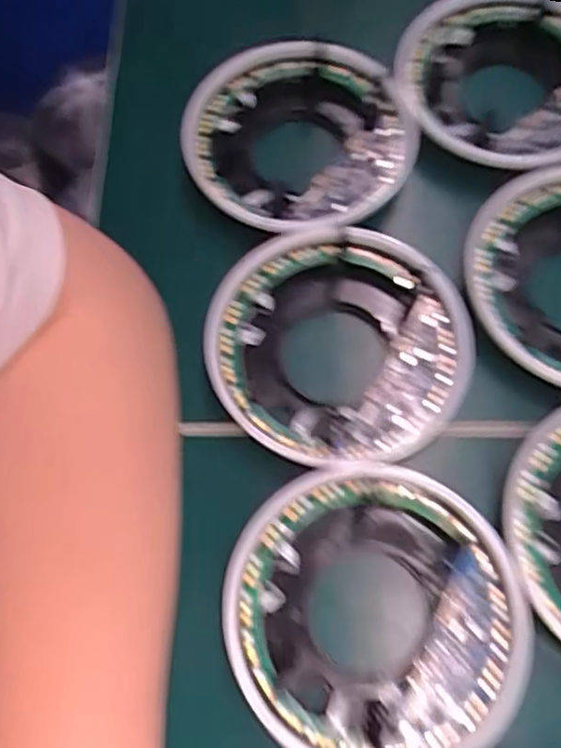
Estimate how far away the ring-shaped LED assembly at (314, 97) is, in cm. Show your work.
Endpoints: (179, 136), (419, 136)
True size ≈ 14.5 cm
Size in the image = 419 - 179 = 240 px
Focal length ≈ 650 px
Depth = focal length * true size / size in the image = 650 * 14.5 / 240 = 39.3 cm
